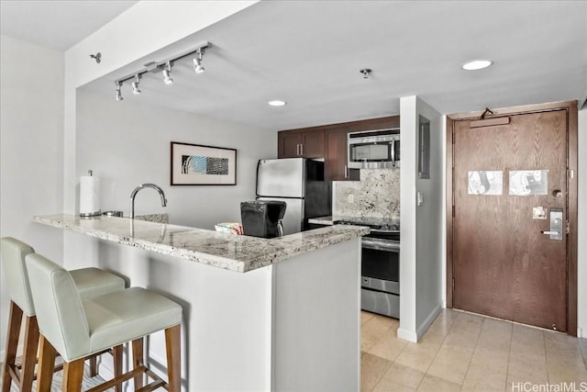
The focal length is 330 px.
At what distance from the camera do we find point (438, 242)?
3445 mm

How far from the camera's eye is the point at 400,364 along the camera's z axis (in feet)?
8.01

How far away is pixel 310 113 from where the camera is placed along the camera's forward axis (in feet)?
11.5

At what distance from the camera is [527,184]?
3.11m

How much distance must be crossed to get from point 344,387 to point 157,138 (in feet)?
8.73

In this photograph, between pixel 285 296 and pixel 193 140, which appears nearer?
pixel 285 296

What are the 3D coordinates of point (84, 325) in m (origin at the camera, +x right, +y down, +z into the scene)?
(-0.81, 0.50, 1.27)

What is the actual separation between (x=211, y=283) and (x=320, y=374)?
2.19ft

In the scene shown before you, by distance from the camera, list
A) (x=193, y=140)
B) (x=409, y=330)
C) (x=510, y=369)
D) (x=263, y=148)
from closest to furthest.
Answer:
(x=510, y=369), (x=409, y=330), (x=193, y=140), (x=263, y=148)

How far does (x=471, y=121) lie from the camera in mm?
3361

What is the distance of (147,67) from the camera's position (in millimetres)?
2082

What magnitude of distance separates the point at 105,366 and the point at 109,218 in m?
0.99

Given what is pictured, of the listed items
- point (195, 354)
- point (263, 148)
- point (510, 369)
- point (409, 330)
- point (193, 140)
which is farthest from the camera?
point (263, 148)

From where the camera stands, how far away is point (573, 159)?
2.89 m

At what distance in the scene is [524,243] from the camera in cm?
315

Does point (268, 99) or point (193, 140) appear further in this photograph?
point (193, 140)

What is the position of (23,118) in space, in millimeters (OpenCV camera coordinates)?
(-1959, -559, 2391)

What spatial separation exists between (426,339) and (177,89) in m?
2.96

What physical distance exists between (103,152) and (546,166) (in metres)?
3.91

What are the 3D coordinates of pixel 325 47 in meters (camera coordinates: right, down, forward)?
(0.18, -0.82, 1.83)

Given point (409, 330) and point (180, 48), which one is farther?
point (409, 330)

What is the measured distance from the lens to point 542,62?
6.54 ft

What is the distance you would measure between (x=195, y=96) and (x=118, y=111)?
0.68 m
